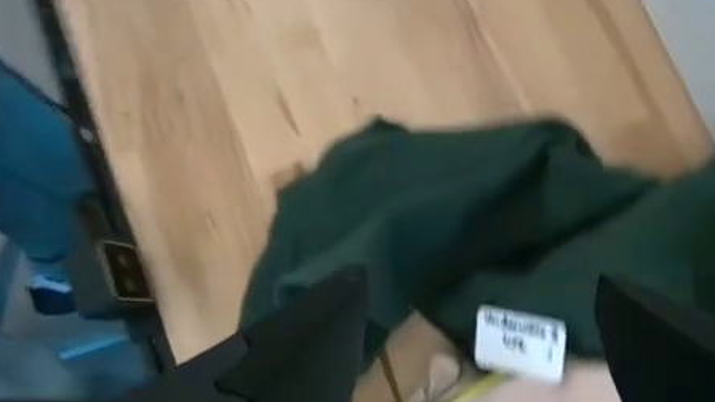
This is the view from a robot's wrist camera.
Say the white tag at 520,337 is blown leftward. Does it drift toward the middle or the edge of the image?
the middle
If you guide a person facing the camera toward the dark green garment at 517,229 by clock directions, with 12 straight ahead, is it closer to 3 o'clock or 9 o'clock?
9 o'clock
